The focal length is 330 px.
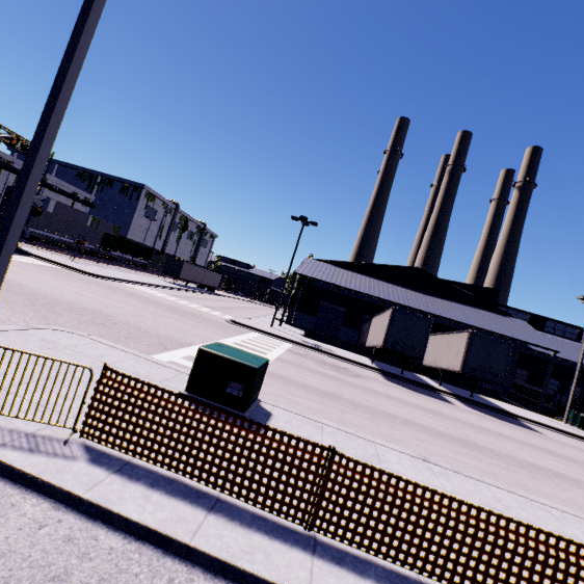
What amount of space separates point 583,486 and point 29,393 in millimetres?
15400

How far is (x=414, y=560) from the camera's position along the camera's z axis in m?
3.97

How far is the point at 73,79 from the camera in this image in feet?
15.5

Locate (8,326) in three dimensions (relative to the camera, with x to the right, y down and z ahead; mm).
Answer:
(-6701, 818, 7869)

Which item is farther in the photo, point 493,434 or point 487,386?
point 487,386

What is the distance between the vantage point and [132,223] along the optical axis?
63.7 meters

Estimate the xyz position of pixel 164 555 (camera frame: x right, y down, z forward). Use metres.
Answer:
(-1.25, 2.57, 3.33)

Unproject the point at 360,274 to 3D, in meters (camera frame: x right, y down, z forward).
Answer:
(7.53, -1.92, 36.86)

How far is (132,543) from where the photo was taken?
11.0 ft

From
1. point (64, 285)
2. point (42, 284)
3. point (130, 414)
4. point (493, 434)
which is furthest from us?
point (64, 285)

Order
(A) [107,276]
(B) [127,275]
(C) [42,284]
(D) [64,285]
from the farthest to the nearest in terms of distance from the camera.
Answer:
(B) [127,275], (A) [107,276], (D) [64,285], (C) [42,284]

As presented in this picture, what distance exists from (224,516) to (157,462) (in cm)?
116

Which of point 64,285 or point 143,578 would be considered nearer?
point 143,578

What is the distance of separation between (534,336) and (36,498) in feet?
124

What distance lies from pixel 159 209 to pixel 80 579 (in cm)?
7652

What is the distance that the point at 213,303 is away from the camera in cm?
3756

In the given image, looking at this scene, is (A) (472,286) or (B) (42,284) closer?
(B) (42,284)

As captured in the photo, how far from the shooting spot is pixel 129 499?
3704 mm

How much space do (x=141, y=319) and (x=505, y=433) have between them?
58.1ft

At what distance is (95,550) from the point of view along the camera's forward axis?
3149 mm

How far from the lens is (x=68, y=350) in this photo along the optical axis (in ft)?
25.0

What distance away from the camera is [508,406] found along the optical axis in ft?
82.5

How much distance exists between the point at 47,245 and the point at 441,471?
49.1m
